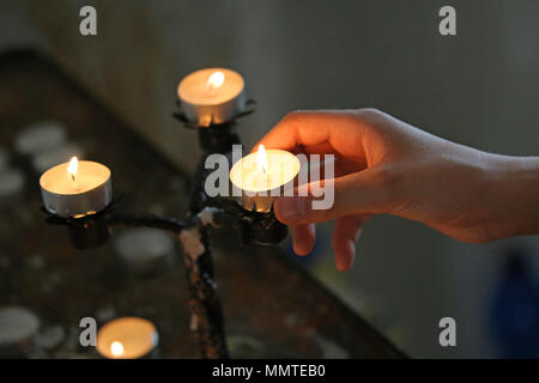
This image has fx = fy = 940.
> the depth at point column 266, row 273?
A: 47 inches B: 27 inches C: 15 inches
B: 27 inches
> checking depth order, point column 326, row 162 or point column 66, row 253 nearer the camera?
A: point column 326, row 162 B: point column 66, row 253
A: point column 326, row 162
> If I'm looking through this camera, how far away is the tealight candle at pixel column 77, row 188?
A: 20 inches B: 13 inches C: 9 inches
A: 20 inches
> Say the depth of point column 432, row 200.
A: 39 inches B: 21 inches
B: 21 inches
